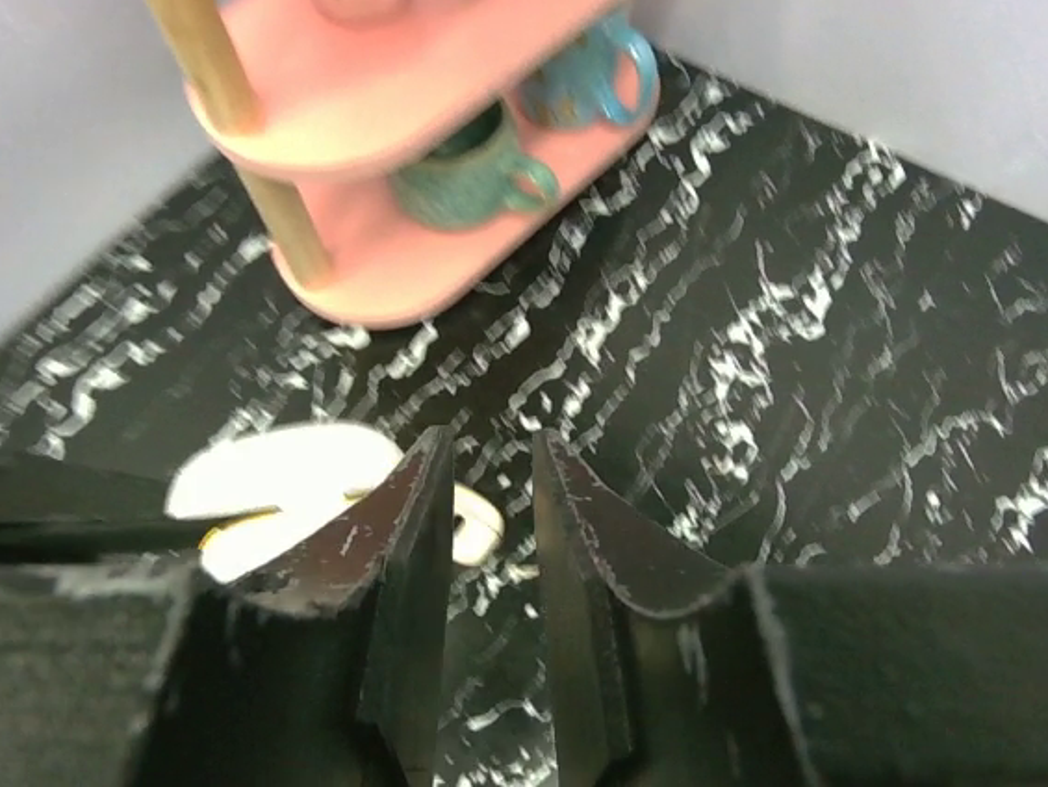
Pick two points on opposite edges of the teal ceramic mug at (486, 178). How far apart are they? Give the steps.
Real size ≈ 9.4 cm
Edges: (423, 223), (523, 153)
Apparent size = sqrt((523 - 423)^2 + (223 - 153)^2) = 122 px
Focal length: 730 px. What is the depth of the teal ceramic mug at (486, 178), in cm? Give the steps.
Depth = focal length * real size / apparent size = 730 * 9.4 / 122 = 56.2 cm
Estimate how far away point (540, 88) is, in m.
0.590
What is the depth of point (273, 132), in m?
0.421
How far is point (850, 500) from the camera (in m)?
0.502
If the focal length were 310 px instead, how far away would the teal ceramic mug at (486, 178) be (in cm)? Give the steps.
Depth = focal length * real size / apparent size = 310 * 9.4 / 122 = 23.9 cm
